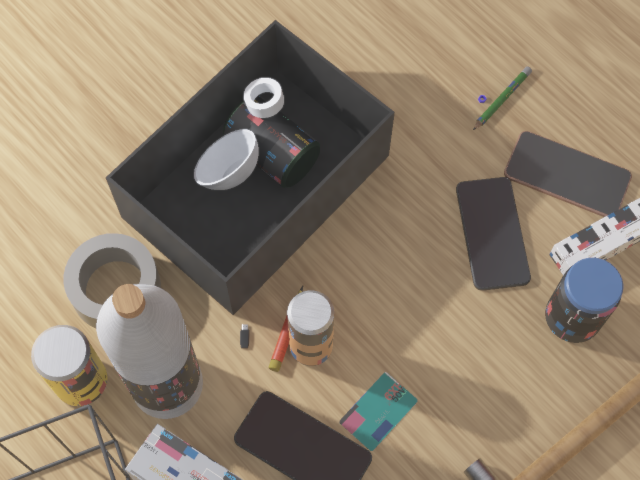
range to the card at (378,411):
1.4 m
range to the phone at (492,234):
1.4 m
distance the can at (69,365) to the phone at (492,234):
0.6 m
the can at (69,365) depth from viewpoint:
1.3 m
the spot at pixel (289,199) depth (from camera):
1.5 m
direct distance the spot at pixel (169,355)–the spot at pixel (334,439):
0.3 m
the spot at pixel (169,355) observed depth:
1.2 m
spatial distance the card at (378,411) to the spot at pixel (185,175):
0.4 m
